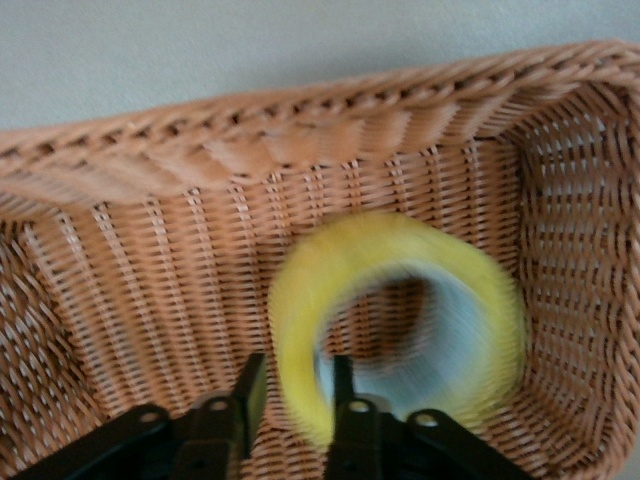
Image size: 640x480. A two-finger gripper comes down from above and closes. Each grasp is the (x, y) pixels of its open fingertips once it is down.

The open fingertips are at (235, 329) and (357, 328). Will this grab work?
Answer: Yes

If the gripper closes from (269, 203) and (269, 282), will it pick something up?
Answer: No

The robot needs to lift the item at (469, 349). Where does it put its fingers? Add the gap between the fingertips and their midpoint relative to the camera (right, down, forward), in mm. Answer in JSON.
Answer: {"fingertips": [[400, 279], [411, 207]], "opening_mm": 42, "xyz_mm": [46, 0, 218]}

